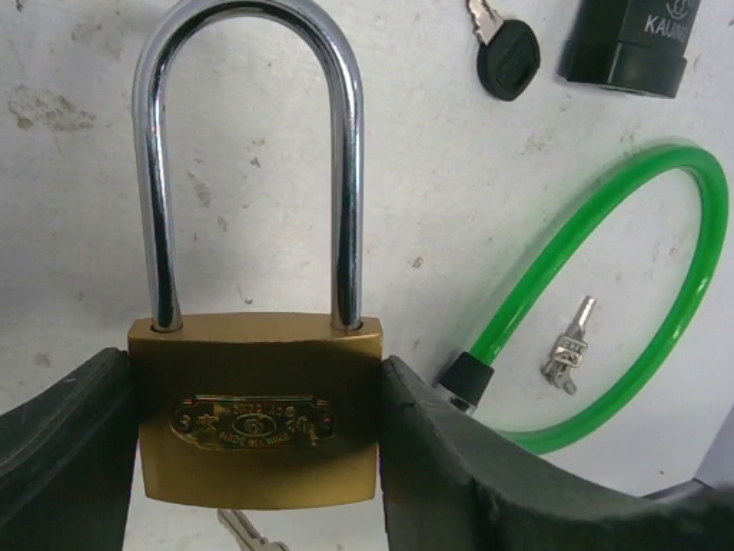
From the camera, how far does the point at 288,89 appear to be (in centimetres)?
19.6

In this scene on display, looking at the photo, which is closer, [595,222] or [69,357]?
[69,357]

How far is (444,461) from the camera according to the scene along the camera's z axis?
0.08 m

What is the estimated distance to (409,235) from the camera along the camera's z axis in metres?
0.26

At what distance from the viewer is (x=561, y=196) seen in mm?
313

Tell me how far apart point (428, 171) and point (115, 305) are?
0.429ft

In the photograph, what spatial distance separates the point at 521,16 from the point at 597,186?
0.370 feet

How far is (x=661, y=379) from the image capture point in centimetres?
49.1

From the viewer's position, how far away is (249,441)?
138 mm

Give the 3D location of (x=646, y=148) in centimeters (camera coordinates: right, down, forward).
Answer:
(14.3, -6.6, 34.6)

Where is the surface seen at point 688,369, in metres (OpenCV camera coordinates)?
(0.246, 0.074, 0.514)

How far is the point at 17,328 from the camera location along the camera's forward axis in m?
0.17

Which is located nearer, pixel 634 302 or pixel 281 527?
pixel 281 527

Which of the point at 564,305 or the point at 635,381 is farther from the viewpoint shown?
the point at 635,381

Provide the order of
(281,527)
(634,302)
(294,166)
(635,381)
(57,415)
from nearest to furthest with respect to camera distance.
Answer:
(57,415), (294,166), (281,527), (634,302), (635,381)

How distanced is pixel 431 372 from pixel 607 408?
0.18 meters

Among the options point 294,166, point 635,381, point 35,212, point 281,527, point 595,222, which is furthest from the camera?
point 635,381

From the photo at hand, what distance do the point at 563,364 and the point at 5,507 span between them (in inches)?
13.67

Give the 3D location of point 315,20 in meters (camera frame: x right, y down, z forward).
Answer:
(-0.011, -0.051, 0.125)

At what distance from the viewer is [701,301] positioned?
44.2 cm

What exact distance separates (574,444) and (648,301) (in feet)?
0.35

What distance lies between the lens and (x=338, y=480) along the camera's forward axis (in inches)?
5.72

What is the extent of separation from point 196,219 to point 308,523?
0.17 m
